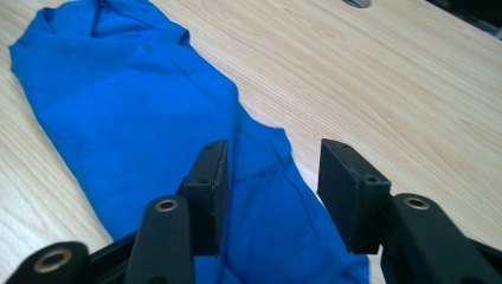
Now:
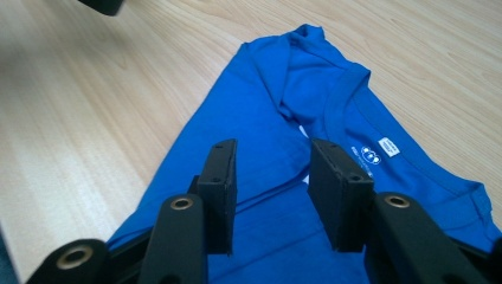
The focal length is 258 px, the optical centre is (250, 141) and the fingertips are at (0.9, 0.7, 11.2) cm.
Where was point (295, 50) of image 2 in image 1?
[105, 13]
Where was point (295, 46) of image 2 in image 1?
[106, 9]
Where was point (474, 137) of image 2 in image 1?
[297, 87]
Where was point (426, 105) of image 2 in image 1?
[256, 61]
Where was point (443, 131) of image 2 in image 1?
[269, 84]
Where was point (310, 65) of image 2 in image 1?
[124, 29]
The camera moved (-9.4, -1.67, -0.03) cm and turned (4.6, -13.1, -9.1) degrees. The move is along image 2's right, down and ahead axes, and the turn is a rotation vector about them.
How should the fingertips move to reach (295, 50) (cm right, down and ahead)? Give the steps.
In image 1: (105, 13)
Lens distortion: small
With the camera's turn undone = (105, 13) rotated by (-4.6, 13.1, 9.1) degrees = (195, 33)
Shift in x = 195 - 295 = -100 px
Pixels from centre = 195 - 250 = -55 px
Depth = (focal length · move right - pixels from centre · move ahead) / shift = (258 · (-9.4) - (-55) · (-0.03)) / (-100) = (-2425.2 - 1.65) / (-100) = -2426.85 / (-100) = 24.3 cm
Right of the camera = (x - centre x) · depth / focal length = (295 - 250) · 24.3 / 258 = 4.2 cm
Down from the camera = (y - centre y) · depth / focal length = (50 - 141) · 24.3 / 258 = -8.6 cm
From the fingertips = (right, down, depth) - fingertips = (4.2, -8.6, 24.3) - (0.9, 0.7, 11.2) = (3.3, -9.3, 13.1) cm
If I closed now, would that point be between the fingertips? no
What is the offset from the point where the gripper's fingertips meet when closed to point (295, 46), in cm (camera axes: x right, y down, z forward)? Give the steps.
In image 1: (106, 9)
Lens distortion: small
With the camera's turn undone = (106, 9) rotated by (-4.6, 13.1, 9.1) degrees = (197, 30)
Shift in x = 197 - 295 = -98 px
Pixels from centre = 197 - 250 = -53 px
Depth = (focal length · move right - pixels from centre · move ahead) / shift = (258 · (-9.4) - (-53) · (-0.03)) / (-98) = (-2425.2 - 1.59) / (-98) = -2426.79 / (-98) = 24.8 cm
Right of the camera = (x - centre x) · depth / focal length = (295 - 250) · 24.8 / 258 = 4.3 cm
Down from the camera = (y - centre y) · depth / focal length = (46 - 141) · 24.8 / 258 = -9.1 cm
From the fingertips = (right, down, depth) - fingertips = (4.3, -9.1, 24.8) - (0.9, 0.7, 11.2) = (3.4, -9.8, 13.6) cm
If I closed now, would that point be between the fingertips? no
